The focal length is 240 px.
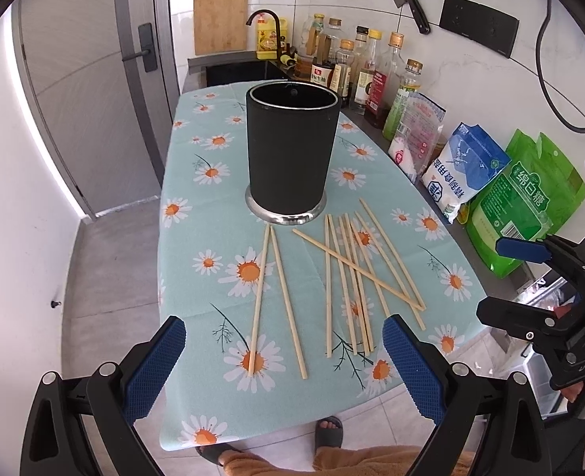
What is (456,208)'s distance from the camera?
0.352 m

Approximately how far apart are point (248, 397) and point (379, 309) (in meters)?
0.175

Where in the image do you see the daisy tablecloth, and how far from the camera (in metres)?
[190,269], 0.280 metres

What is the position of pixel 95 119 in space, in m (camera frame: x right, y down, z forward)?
(-1.091, -0.683, 0.921)

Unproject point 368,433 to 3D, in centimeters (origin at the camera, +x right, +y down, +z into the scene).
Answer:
(35.3, 87.9, 81.4)

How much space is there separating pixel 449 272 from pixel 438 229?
3.13 inches

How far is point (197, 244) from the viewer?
302 millimetres

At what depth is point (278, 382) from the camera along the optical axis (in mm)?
211

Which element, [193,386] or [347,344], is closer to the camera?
[193,386]

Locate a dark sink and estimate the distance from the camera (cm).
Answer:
(237, 71), 97.3 cm

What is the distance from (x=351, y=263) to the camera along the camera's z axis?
29.6cm

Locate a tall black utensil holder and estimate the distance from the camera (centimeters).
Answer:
[291,150], 24.9 centimeters

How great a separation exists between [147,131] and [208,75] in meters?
0.506

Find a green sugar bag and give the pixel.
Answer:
(523, 206)

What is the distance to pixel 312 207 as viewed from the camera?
1.107 ft

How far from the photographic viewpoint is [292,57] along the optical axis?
36.34 inches

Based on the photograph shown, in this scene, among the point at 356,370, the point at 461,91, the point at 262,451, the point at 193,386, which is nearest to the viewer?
the point at 193,386

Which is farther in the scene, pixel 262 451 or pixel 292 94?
pixel 262 451

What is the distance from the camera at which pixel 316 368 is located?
222 mm

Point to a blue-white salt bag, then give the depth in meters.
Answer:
(464, 166), 0.323 meters

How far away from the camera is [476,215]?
33.7cm

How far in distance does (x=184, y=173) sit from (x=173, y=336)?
1.194 ft
